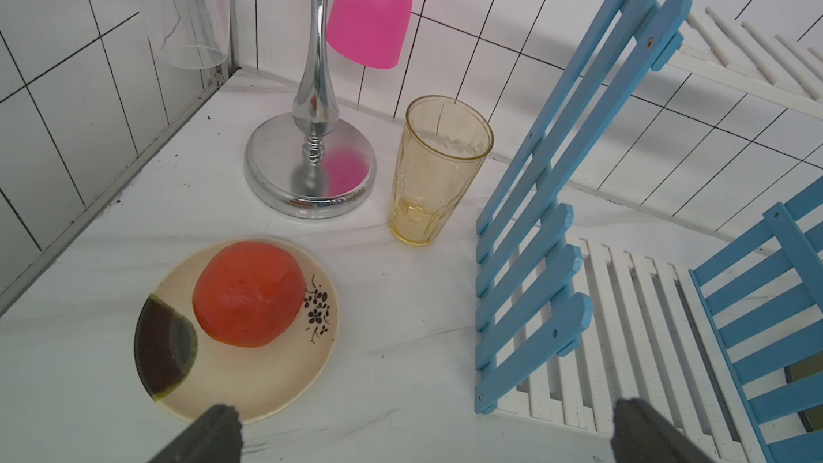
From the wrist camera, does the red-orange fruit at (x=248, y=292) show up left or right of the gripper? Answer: left
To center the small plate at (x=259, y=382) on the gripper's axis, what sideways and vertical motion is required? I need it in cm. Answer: 11.6 centimetres to the left; 17.0 centimetres down
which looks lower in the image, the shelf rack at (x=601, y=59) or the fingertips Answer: the fingertips
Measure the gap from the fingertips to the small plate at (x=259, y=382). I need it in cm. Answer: 25.2 centimetres
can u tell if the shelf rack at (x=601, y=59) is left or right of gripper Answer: right
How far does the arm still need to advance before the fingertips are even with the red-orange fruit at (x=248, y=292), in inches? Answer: 6.2 inches
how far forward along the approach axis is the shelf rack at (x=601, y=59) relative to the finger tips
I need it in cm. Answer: 22.5 centimetres
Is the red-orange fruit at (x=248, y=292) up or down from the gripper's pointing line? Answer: down
